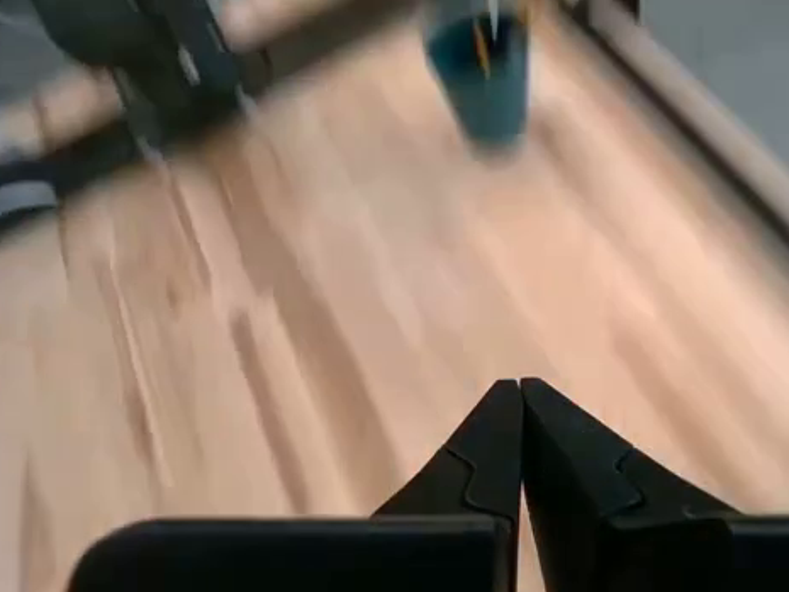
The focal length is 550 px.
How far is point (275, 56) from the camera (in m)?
0.575
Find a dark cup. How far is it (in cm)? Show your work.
Pixel: (487, 99)
Edge pixels: (440, 80), (526, 80)
Size in pixels = 526 - 440 = 86 px
Actual size ≈ 6.4 cm
Depth = focal length * actual size / size in pixels = 550 * 6.4 / 86 = 40.9 cm
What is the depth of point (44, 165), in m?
0.526
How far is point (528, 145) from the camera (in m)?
0.488
